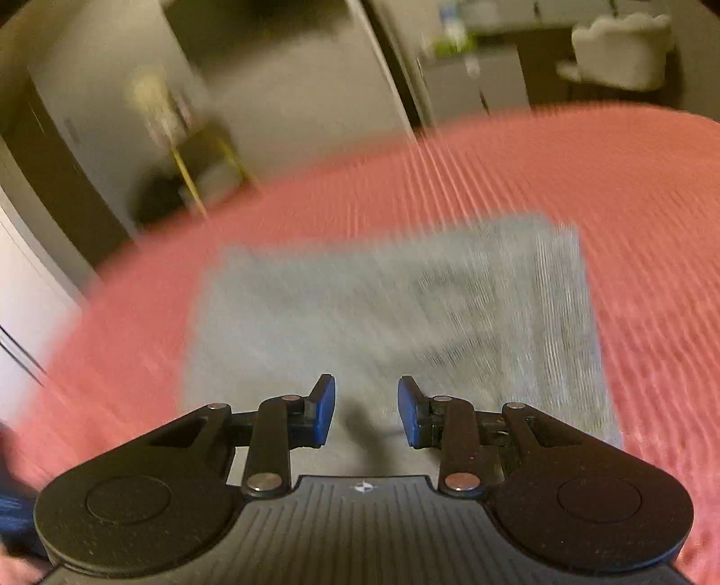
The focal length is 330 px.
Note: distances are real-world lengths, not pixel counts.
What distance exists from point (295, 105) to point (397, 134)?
2.009 ft

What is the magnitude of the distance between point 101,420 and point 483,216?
51.7 centimetres

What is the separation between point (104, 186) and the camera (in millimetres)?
1946

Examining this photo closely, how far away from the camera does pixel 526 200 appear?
293 mm

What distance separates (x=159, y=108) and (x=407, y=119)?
135.1 cm

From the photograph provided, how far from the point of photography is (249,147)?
184.0 centimetres

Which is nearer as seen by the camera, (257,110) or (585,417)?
(585,417)

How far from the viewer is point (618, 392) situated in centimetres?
15.0

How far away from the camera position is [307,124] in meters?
1.732

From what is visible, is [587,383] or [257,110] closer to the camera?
[587,383]

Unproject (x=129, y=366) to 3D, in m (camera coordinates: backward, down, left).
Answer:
(-0.369, 0.083, 0.322)

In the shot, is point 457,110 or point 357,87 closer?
point 457,110

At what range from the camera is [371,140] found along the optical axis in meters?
1.773

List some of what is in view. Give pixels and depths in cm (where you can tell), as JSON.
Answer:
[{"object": "pink cover", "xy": [630, 202], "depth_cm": 23.7}, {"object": "folded pants", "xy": [396, 315]}]

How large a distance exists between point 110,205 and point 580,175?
3016 mm

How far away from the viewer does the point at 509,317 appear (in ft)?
0.674

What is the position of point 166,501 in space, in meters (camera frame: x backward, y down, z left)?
(-0.045, 0.036, 0.036)

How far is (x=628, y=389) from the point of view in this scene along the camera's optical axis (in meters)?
0.148
